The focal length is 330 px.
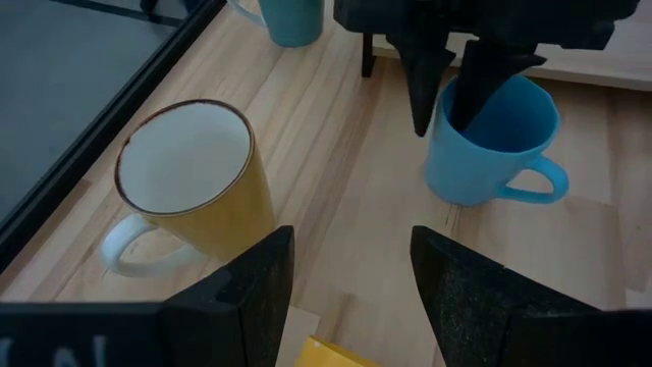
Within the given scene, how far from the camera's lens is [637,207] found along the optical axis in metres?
0.308

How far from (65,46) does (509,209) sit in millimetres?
2536

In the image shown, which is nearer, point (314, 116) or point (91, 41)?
point (314, 116)

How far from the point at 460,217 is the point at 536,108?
0.368 feet

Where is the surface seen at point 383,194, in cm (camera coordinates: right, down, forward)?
(5.5, 0.7, 32.7)

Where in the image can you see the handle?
(539, 184)

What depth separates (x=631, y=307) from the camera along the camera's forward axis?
266mm

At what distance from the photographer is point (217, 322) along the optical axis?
0.047 meters

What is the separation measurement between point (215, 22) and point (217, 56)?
7.8cm

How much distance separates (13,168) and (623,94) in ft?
6.934

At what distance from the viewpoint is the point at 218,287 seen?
0.212ft

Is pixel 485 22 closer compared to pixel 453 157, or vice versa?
pixel 485 22

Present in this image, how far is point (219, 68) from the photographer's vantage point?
1.415 ft

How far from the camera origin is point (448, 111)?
0.271 meters

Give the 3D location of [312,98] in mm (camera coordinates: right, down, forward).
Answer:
(-19, -106, 397)

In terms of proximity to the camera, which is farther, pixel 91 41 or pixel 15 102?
pixel 91 41

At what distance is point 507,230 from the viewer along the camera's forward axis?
0.303 metres

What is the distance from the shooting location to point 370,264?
293 mm

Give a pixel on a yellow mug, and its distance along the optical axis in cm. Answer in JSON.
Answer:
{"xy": [194, 184], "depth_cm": 20.8}
